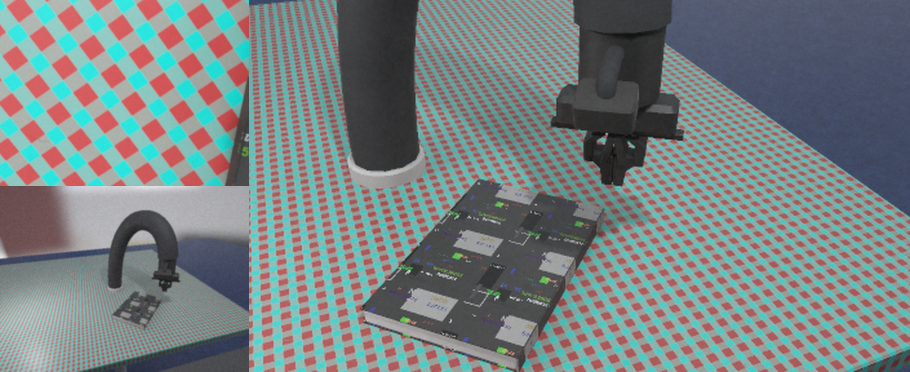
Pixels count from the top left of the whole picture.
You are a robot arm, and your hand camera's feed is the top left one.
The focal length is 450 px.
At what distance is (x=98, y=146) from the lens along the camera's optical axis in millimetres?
217

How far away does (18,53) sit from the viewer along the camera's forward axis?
0.688 feet

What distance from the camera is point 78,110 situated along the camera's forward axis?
214 mm

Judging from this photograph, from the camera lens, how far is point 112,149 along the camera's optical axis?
0.712 feet

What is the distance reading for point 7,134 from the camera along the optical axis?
221 millimetres

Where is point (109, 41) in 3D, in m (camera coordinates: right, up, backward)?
(-0.007, 0.023, -0.203)

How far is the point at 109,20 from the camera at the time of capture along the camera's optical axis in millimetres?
201

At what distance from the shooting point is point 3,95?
0.216 metres

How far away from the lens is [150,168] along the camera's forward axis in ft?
0.713

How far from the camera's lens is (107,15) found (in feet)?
0.656
